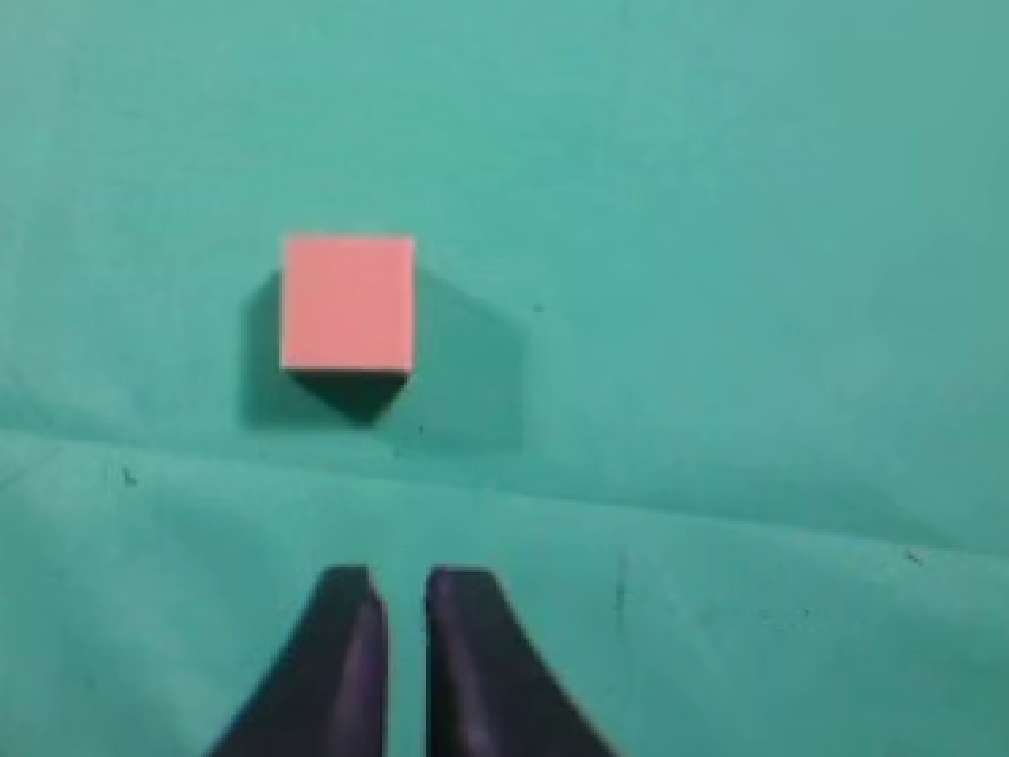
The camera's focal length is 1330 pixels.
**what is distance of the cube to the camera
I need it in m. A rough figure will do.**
~0.30 meters

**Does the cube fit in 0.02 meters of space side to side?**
no

